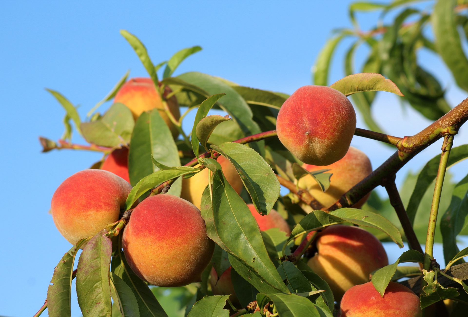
<question>Please estimate the real-world length of the thin twig at (437, 199), taking its longest visible dimension. I need it in cm. Roughly is fine. Don't use digits.</question>
<answer>Ten centimetres.</answer>
<question>Hey, how wide's the green leaf at (242, 235) in cm? Roughly is fine. Don't use digits.</question>
<answer>Three centimetres.</answer>
<question>Ignore everything else; how wide is the ripe peach at (167, 241) in cm? Roughly is fine. Don't use digits.</question>
<answer>Seven centimetres.</answer>
